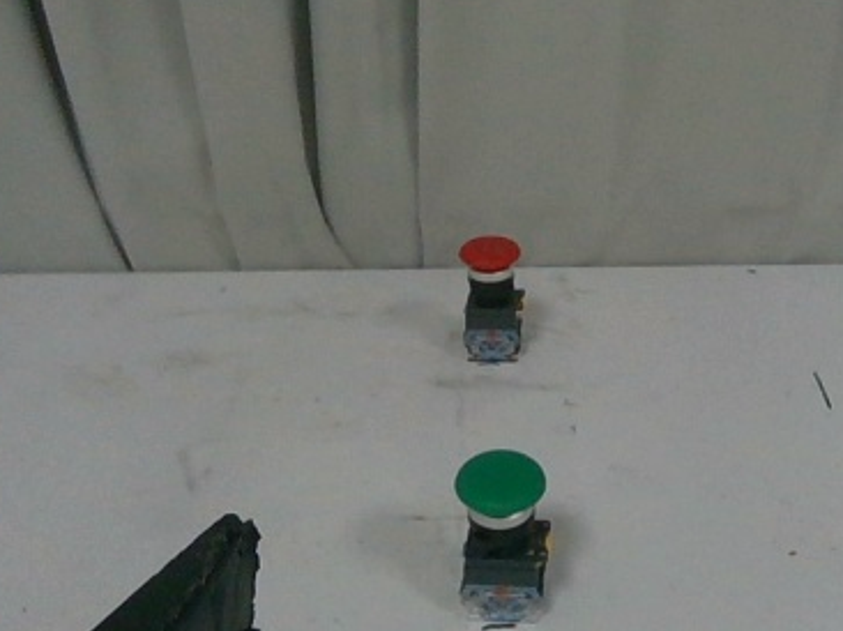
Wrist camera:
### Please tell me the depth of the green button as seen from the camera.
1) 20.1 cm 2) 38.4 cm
2) 38.4 cm

